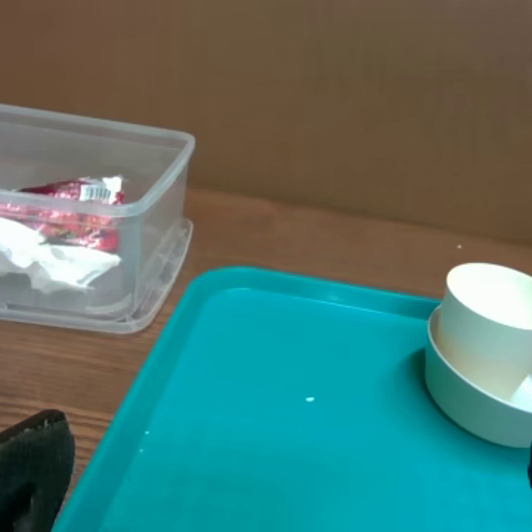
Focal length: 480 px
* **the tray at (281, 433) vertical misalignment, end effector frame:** down 15 centimetres
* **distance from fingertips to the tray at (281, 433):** 22 centimetres
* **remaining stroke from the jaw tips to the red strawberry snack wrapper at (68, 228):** 23 centimetres
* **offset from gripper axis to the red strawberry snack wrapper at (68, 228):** left 16 centimetres / down 5 centimetres
